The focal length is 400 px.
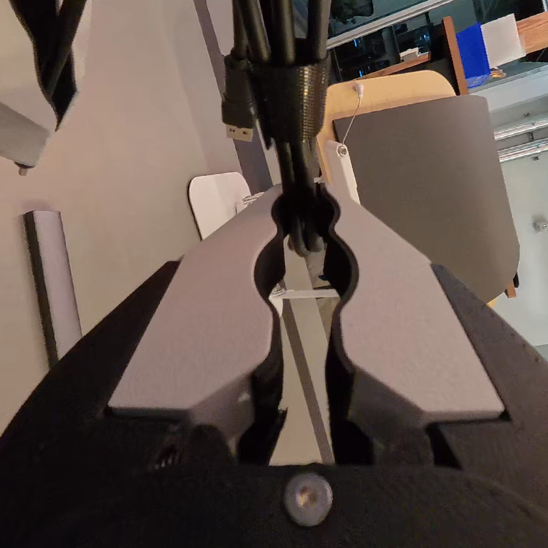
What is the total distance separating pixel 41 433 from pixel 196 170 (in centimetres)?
44.5

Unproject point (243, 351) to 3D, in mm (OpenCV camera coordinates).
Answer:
(-5, 14, 76)

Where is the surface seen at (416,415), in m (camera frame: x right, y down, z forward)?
(0.023, 0.022, 0.065)

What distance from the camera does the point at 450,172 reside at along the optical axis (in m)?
0.50

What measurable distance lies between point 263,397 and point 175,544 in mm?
28

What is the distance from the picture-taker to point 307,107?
95 mm

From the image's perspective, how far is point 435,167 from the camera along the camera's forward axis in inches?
19.20

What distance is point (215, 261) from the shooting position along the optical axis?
9.6 cm

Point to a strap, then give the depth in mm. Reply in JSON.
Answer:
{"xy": [288, 101], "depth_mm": 94}

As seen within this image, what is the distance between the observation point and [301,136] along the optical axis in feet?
0.33

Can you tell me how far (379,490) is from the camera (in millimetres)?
53

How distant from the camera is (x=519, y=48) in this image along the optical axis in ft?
4.61

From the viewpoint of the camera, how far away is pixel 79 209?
0.32 m
